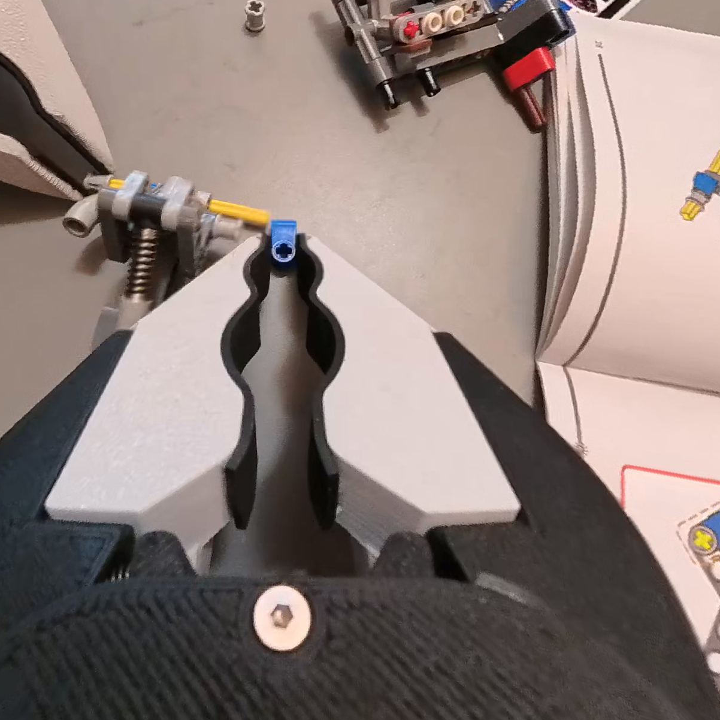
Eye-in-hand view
Q: distance between the spot at pixel (285, 344) and the loose grey bush at (254, 15)? A rough figure will do.
around 5 inches
Q: distance between the spot at pixel (571, 10) and the open instruction booklet at (703, 236)? A rough figure will do.
around 4 inches
Q: distance between the spot at pixel (45, 409) and the spot at pixel (332, 213)? A rough figure will do.
around 4 inches
Q: distance between the spot at pixel (415, 573) and the spot at pixel (299, 21)? A rough figure will do.
around 7 inches
Figure out the depth difference between the loose grey bush at (254, 15) and the closer spot at pixel (415, 573)
A rough figure will do.
around 3 inches
Compared with the open instruction booklet at (703, 236), is the spot at pixel (45, 409) closer to the camera? (yes/no)
yes
